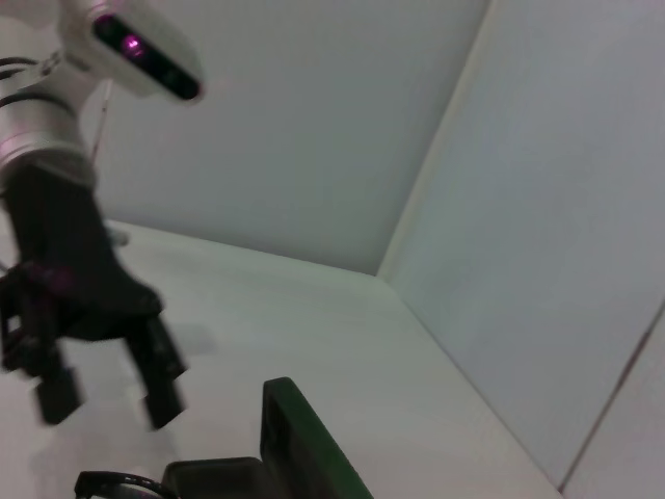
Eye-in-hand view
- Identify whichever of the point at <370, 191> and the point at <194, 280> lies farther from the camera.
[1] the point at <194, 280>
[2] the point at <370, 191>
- 2
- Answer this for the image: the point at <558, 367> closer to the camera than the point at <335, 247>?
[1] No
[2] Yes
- 2
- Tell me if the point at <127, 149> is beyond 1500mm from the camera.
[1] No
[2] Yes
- 1
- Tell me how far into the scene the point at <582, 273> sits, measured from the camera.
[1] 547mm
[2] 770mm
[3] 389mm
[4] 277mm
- 1
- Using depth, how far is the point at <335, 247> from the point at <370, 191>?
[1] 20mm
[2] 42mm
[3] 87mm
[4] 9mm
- 3
